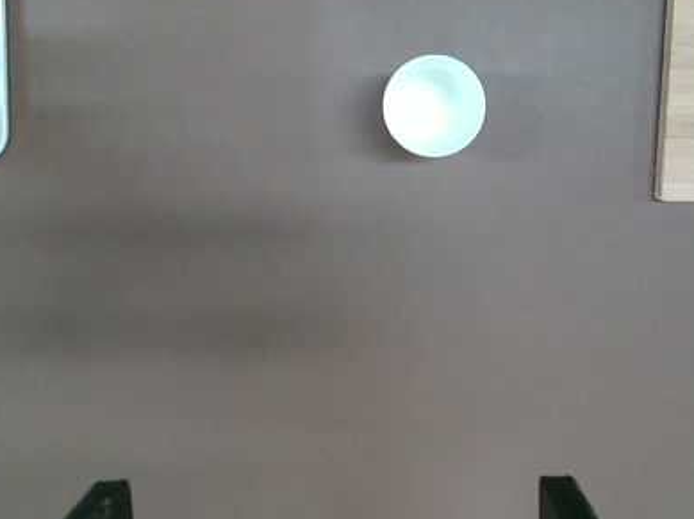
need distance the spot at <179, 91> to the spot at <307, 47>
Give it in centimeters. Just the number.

12

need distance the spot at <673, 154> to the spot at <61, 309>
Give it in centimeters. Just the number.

56

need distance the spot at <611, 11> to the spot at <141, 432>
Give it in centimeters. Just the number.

57

